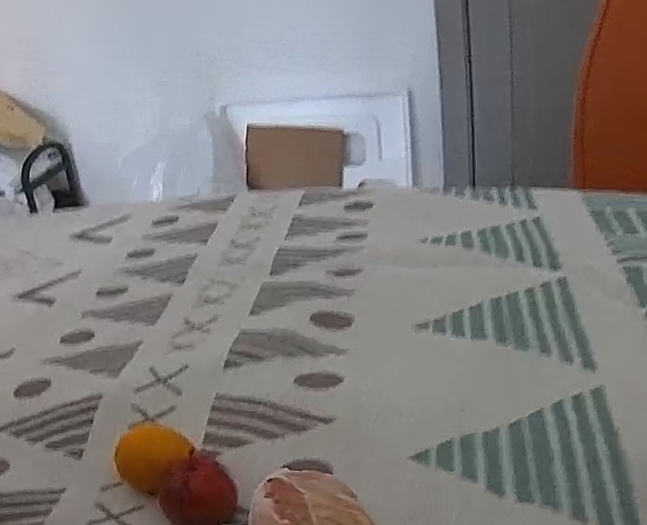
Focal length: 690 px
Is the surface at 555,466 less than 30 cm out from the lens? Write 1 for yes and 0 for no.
1
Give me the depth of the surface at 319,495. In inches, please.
Its depth is about 5.1 in.
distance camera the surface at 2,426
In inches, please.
The camera is 10.3 in from the surface at 2,426.
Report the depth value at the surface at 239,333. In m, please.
About 0.302 m.
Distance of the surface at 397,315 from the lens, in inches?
About 12.0 in from the camera.
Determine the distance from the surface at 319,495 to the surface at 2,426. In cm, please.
Best guess: 18.9 cm.
